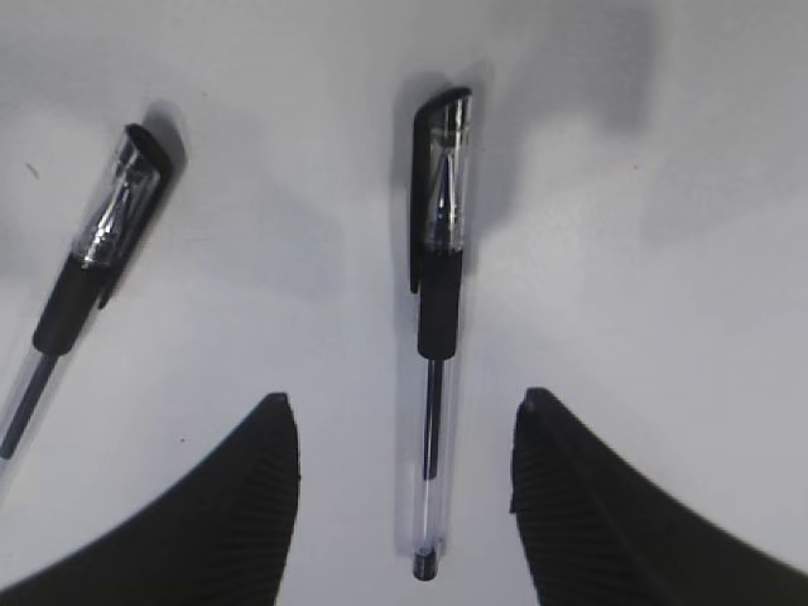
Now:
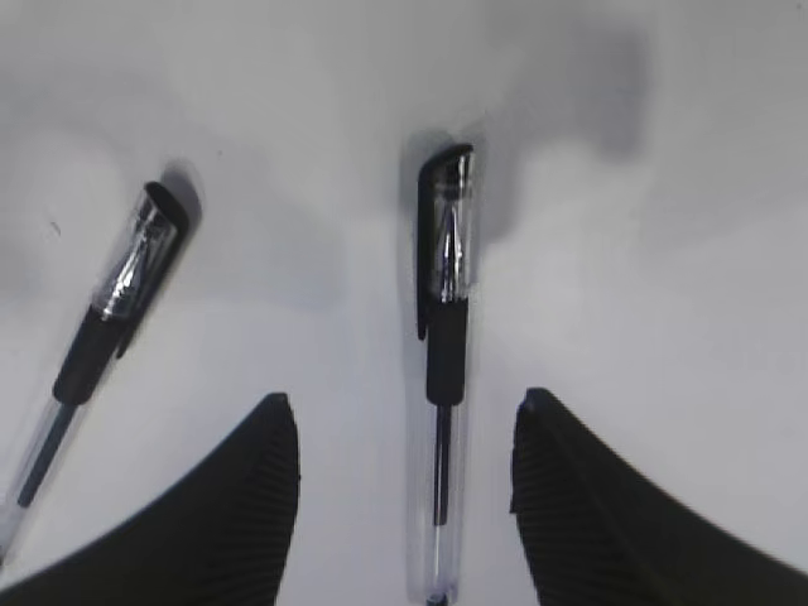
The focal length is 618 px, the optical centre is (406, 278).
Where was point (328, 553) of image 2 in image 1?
[317, 506]
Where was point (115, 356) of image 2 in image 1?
[97, 306]
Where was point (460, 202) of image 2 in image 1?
[456, 150]
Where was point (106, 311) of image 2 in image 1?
[87, 258]
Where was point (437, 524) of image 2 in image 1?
[427, 478]
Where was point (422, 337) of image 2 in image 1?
[414, 290]
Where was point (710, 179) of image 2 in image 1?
[714, 130]
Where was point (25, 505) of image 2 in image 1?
[7, 456]
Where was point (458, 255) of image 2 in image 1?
[454, 206]
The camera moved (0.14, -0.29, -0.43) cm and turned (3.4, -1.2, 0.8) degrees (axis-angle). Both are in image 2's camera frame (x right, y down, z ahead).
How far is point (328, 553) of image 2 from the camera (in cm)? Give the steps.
In image 1: (317, 506)
Lens distortion: small
Corrected for the turn = (317, 506) rotated by (-3.4, 1.2, -0.8) degrees = (332, 549)
Shift in x = 332 − 328 = 4 px, too small to triangulate
Depth by eye ≈ 19.9 cm
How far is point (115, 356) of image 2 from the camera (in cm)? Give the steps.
In image 1: (97, 306)
Lens distortion: small
Corrected for the turn = (97, 306) rotated by (-3.4, 1.2, -0.8) degrees = (112, 347)
Shift in y = 347 − 356 = -9 px, too small to triangulate
Depth by eye ≈ 17.2 cm
